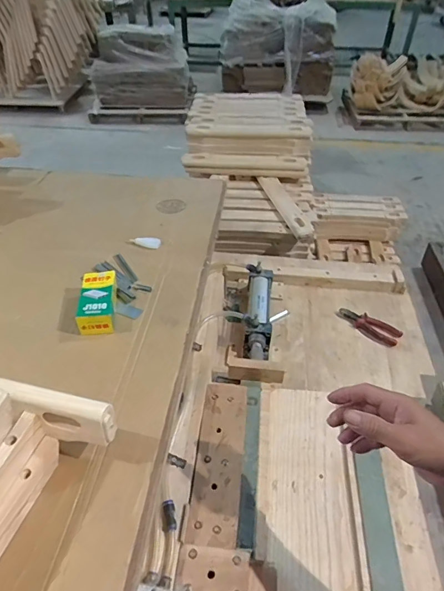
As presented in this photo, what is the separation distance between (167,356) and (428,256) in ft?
2.537

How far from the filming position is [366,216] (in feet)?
6.576

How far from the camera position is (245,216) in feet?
4.711

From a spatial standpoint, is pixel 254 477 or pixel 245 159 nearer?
pixel 254 477

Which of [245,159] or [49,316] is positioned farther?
[245,159]

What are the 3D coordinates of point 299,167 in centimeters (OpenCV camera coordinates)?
(30.5, -50.3, 158.4)

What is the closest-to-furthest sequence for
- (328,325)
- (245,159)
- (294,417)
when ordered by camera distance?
(294,417)
(328,325)
(245,159)

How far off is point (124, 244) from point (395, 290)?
0.708 m

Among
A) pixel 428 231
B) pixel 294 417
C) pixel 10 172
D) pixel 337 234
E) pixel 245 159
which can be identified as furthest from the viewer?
pixel 428 231

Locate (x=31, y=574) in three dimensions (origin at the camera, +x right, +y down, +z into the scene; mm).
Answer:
(-236, 346, 502)

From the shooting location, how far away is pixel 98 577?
487mm

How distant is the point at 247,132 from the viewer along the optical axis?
1600mm

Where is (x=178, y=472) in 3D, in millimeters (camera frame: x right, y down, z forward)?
(-71, 289, 660)

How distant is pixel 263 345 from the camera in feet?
2.971

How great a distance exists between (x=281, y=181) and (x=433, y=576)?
1.357 meters

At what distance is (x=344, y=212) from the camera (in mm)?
2011

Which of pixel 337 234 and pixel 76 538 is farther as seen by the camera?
pixel 337 234

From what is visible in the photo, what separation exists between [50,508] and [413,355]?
2.606 feet

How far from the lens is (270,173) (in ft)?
5.302

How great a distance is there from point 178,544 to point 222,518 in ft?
0.256

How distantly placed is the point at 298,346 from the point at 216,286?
0.248 metres

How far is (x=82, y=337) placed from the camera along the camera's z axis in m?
0.770

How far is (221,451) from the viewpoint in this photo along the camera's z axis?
27.68 inches
